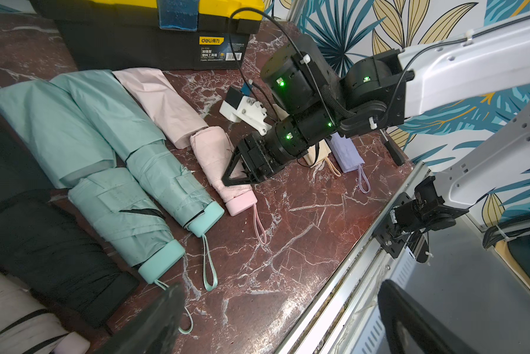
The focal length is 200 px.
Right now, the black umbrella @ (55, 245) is 28 cm from the gripper tips.
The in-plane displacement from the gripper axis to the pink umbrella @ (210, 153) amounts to 12 cm to the left and 4 cm down.
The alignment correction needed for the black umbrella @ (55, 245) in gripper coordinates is 25 cm to the left and 8 cm down.
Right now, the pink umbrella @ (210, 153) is 29 cm from the gripper tips.
